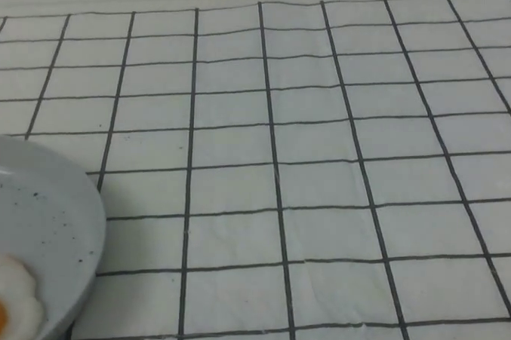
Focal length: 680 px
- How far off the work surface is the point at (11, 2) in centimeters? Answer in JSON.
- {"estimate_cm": 0.0}
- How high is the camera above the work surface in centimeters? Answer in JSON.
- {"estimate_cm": 22.8}
